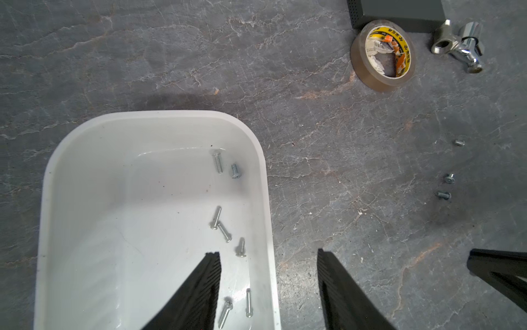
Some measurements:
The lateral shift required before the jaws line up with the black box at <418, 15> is 0.239 m to the right.
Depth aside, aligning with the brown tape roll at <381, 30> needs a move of 0.177 m to the right and 0.127 m up.
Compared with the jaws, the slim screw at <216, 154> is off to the left.
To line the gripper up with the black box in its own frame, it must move 0.148 m up.
